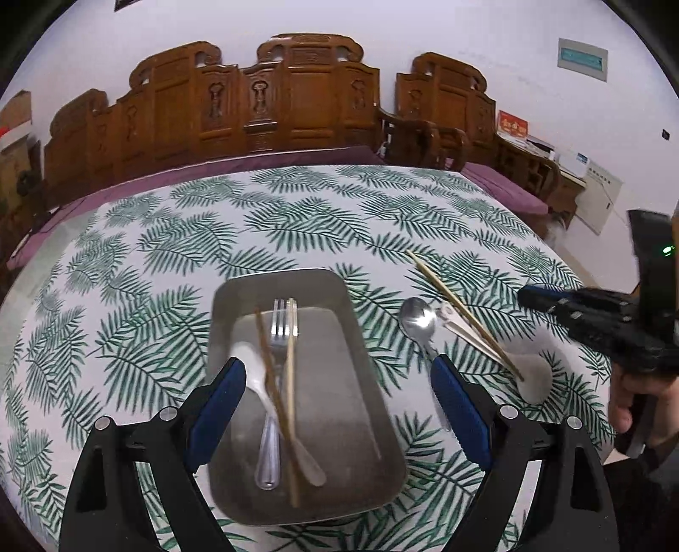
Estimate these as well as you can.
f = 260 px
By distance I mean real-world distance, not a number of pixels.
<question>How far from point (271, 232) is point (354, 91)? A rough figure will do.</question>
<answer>112 centimeters</answer>
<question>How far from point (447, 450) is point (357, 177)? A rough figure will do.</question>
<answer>57 centimeters</answer>
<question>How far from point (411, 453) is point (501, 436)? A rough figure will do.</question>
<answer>15 centimeters</answer>
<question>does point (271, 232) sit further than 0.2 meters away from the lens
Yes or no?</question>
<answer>Yes</answer>
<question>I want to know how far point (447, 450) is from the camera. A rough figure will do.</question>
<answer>18 centimeters</answer>
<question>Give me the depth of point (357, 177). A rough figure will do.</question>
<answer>58 centimeters</answer>
